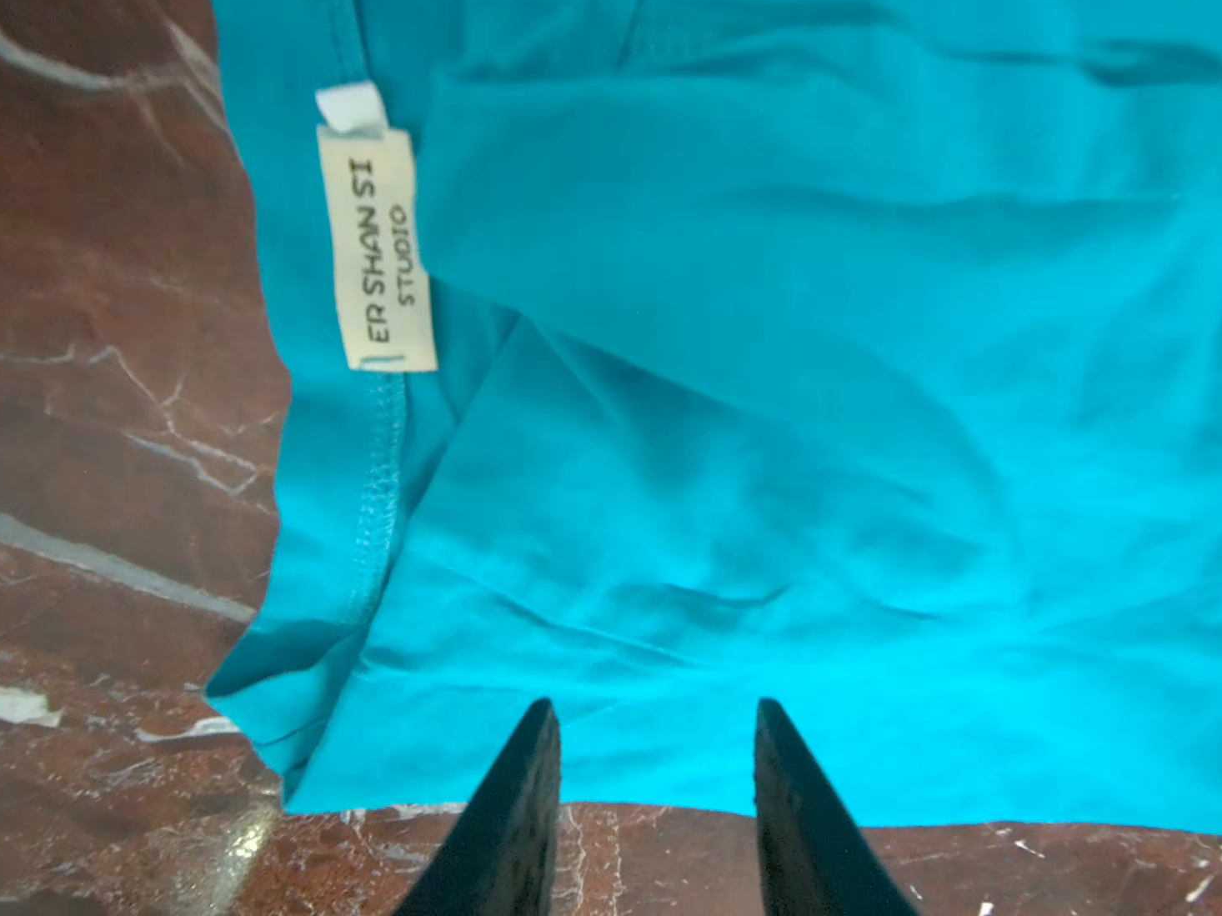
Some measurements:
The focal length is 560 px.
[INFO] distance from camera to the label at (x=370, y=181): 9.4 cm
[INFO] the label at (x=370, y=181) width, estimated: 1.5 cm
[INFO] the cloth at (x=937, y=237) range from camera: 9.1 cm
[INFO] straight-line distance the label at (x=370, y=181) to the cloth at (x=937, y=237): 9.4 cm
